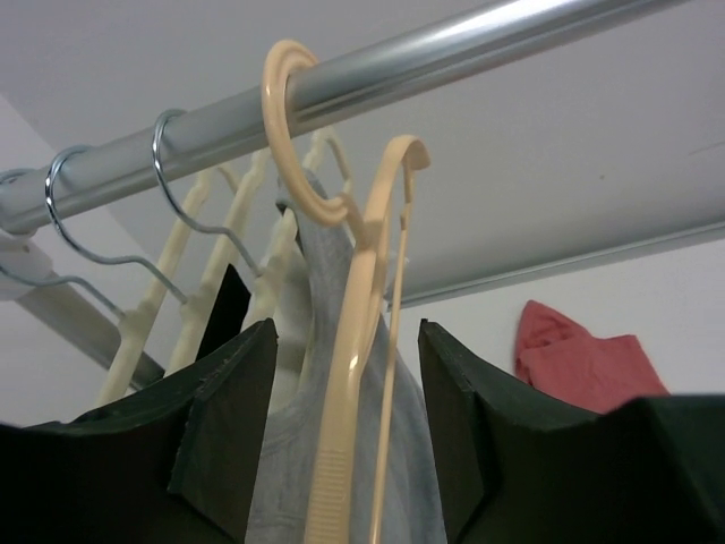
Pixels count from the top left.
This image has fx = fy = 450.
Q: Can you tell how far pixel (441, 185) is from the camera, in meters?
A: 0.741
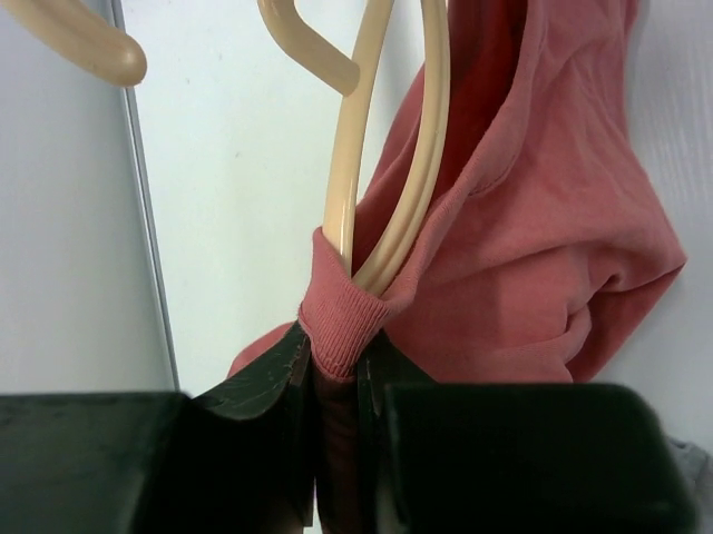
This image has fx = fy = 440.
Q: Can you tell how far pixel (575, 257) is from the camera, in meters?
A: 0.210
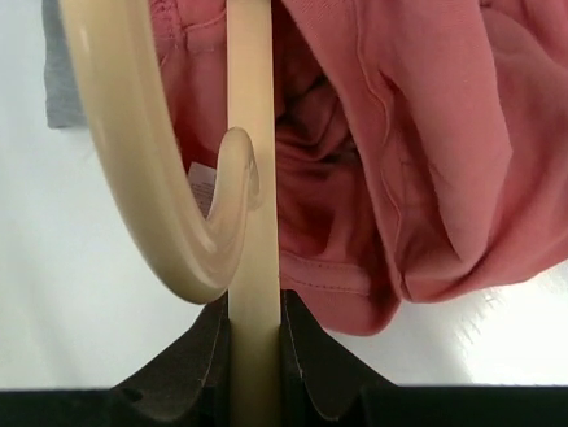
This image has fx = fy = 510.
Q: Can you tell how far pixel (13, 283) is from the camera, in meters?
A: 0.338
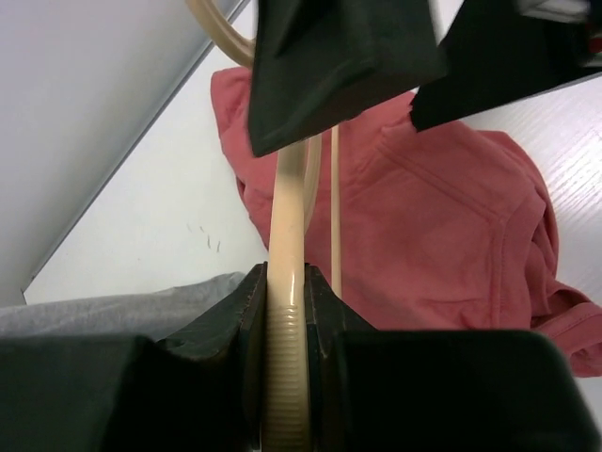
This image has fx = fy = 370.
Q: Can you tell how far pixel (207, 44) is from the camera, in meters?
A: 0.553
